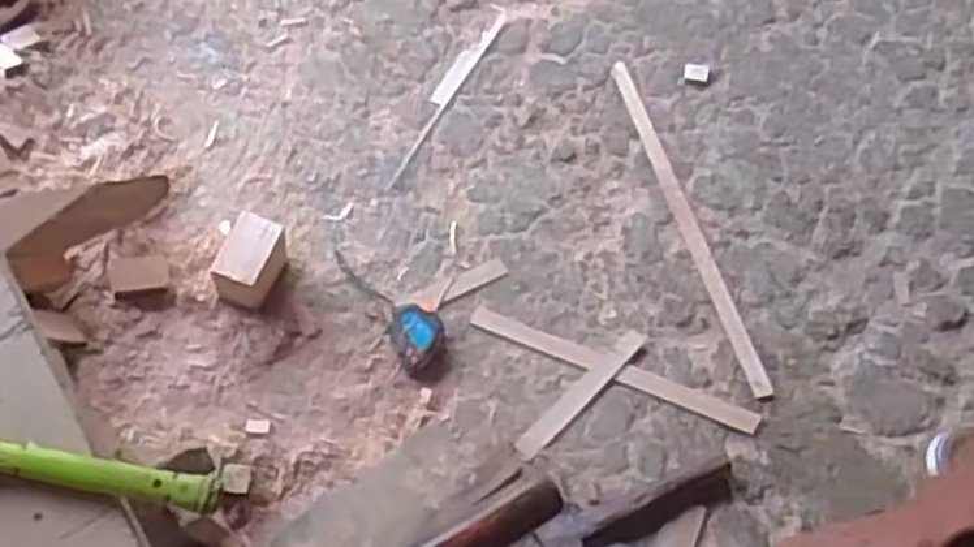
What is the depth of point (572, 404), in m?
1.41
